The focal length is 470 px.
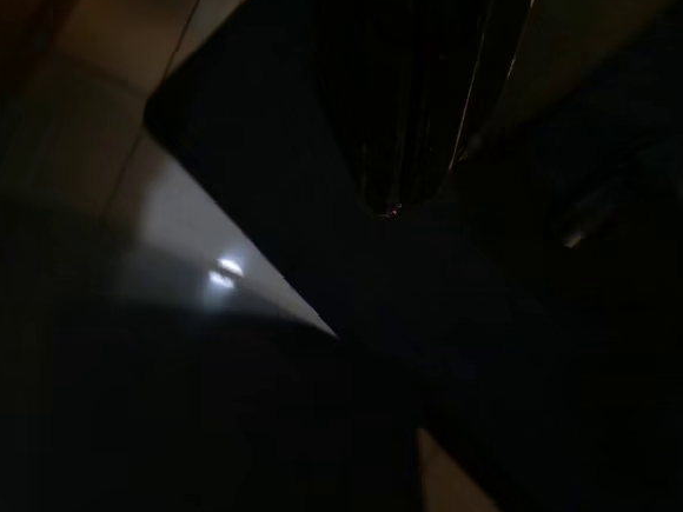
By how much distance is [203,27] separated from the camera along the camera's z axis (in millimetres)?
743

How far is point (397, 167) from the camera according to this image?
0.087m

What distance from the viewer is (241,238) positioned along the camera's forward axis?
0.676m

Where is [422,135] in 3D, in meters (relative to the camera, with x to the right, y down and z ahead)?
(0.014, -0.020, 0.080)

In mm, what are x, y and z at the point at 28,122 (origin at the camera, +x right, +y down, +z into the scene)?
(-539, -229, 829)

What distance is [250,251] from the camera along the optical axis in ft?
2.200

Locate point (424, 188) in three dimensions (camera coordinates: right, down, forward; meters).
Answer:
(0.017, -0.013, 0.094)

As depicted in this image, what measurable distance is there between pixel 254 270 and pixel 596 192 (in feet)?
1.538

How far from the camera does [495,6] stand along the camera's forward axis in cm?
6.4

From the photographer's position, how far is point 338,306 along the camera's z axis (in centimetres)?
67.0

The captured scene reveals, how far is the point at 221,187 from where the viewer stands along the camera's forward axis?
2.312 ft

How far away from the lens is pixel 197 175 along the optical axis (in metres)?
0.714

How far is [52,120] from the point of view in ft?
2.703
